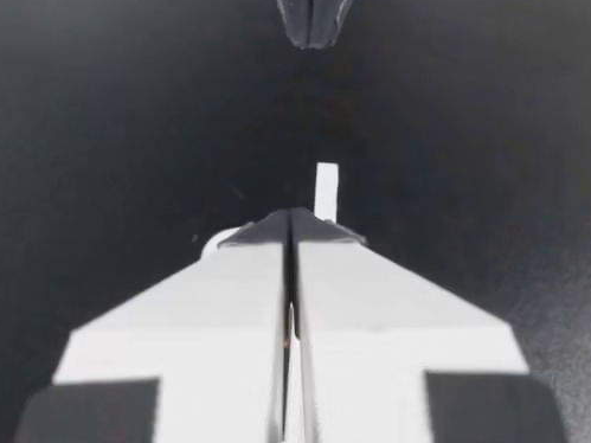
Input: Work out how far the spot at pixel (243, 4) is from the camera's viewpoint.
[A] 75.3 cm
[B] 35.5 cm
Output: [B] 35.5 cm
Input: Straight-line distance, the spot at pixel (243, 4) to the spot at pixel (572, 254)?
[A] 18.7 cm
[B] 38.5 cm
Output: [A] 18.7 cm
Input: the depth at the spot at pixel (205, 40)?
[A] 34.8 cm
[B] 63.0 cm
[C] 10.6 cm
[D] 19.2 cm
Output: [A] 34.8 cm
Input: From the camera, how far is the spot at pixel (569, 319)?
[A] 45.3 cm
[B] 30.6 cm
Output: [B] 30.6 cm
Input: What's the camera depth reading for the spot at pixel (589, 140)?
[A] 23.3 cm
[B] 33.6 cm
Output: [B] 33.6 cm
Input: Give me the range from the camera to the spot at pixel (60, 297).
[A] 56.6 cm
[B] 30.4 cm
Output: [B] 30.4 cm
Input: How far into the scene is the spot at pixel (11, 200), counting from the camera?
[A] 44.9 cm
[B] 63.4 cm
[C] 89.6 cm
[D] 31.8 cm
Output: [D] 31.8 cm
Input: Find the depth of the spot at pixel (572, 254).
[A] 31.7 cm
[B] 119.1 cm
[C] 61.5 cm
Output: [A] 31.7 cm
